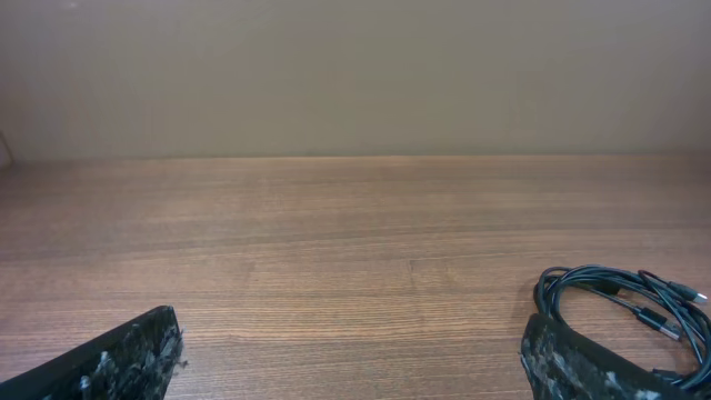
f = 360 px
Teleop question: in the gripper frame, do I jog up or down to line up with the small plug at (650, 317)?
Down.

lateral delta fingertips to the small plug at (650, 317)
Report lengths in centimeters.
Right by 26 centimeters.

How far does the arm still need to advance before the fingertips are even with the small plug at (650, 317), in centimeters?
16 centimeters.

